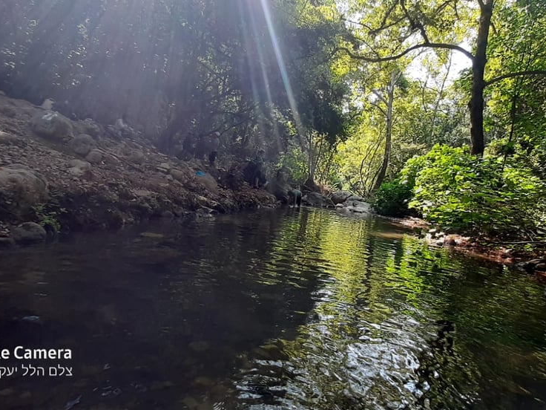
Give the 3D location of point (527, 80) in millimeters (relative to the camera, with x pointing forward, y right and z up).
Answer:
(11006, 8237, 4013)

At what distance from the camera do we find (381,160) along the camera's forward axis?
45887 millimetres

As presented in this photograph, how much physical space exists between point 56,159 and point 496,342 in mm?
9539

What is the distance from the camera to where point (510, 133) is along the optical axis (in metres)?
11.9

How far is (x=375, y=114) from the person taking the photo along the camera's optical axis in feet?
120

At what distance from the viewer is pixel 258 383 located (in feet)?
8.64

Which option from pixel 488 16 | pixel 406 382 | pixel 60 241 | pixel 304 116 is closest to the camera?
pixel 406 382

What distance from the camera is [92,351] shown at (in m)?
2.93

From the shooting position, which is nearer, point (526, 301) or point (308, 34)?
point (526, 301)

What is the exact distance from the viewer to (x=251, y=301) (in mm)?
4375

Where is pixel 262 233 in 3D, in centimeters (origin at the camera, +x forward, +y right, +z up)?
(1008, -23, -78)

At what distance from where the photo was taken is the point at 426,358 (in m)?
3.16

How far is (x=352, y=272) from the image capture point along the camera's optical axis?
250 inches

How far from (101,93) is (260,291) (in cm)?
1409

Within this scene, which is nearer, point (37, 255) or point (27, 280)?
point (27, 280)

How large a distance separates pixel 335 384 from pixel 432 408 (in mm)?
684

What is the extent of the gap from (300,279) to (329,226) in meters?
8.94

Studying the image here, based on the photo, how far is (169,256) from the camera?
626 cm

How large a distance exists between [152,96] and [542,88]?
1579 cm

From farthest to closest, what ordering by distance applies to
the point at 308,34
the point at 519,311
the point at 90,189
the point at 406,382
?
the point at 308,34, the point at 90,189, the point at 519,311, the point at 406,382

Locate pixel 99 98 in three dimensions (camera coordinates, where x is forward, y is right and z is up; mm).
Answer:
(15714, -7068, 4383)

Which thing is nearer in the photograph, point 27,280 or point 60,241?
point 27,280

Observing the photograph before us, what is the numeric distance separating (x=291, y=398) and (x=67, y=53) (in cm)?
1522
